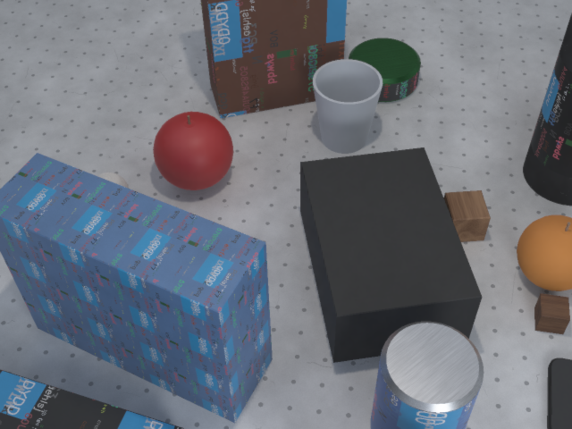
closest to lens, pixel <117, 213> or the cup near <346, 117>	pixel <117, 213>
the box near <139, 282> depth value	0.53 meters
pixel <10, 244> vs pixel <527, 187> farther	pixel <527, 187>
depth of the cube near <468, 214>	0.73 meters
